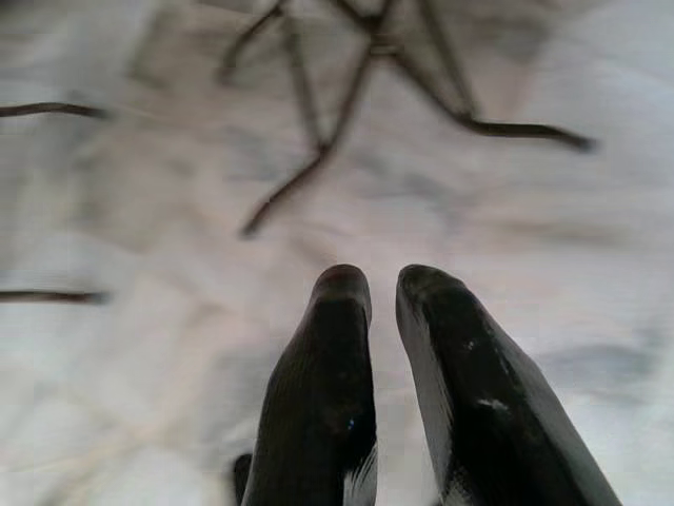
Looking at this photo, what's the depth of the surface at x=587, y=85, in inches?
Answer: 31.0 in
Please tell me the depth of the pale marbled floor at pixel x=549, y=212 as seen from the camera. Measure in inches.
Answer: 30.0 in
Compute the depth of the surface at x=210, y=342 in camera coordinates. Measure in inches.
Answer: 30.6 in
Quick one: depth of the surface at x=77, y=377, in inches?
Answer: 32.0 in
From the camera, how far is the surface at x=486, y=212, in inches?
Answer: 30.0 in
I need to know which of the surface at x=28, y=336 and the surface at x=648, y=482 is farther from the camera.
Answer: the surface at x=28, y=336
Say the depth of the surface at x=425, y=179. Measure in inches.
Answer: 31.2 in
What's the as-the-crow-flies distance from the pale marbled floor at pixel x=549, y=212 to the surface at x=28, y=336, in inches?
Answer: 41.3 in
